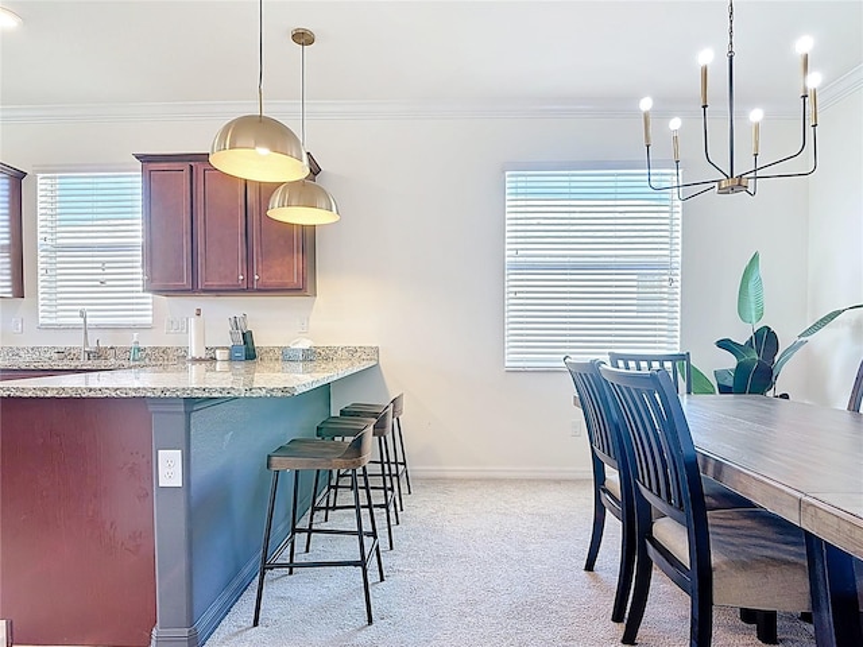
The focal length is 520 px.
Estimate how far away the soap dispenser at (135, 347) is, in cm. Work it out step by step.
Endpoints: (135, 333), (135, 362)
Physical size: about 21.7 cm
Apparent size = 362 - 333 = 29 px
Depth = focal length * physical size / apparent size = 520 * 21.7 / 29 = 389.1 cm
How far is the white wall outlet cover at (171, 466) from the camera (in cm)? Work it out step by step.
Endpoints: (170, 449), (170, 487)
Physical size: about 13.2 cm
Apparent size = 487 - 449 = 38 px
Depth = focal length * physical size / apparent size = 520 * 13.2 / 38 = 180.6 cm
